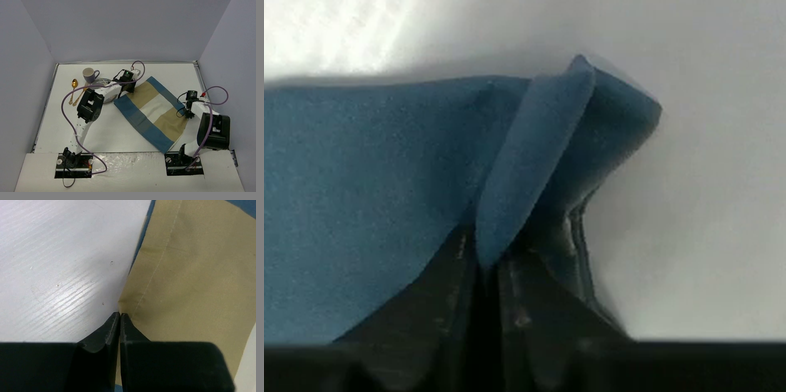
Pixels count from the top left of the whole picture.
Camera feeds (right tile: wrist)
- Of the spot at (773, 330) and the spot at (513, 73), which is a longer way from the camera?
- the spot at (773, 330)
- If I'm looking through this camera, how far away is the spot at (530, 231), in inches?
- 5.3 inches
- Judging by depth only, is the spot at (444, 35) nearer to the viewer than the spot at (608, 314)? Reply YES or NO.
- YES
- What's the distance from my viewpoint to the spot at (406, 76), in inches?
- 5.2 inches
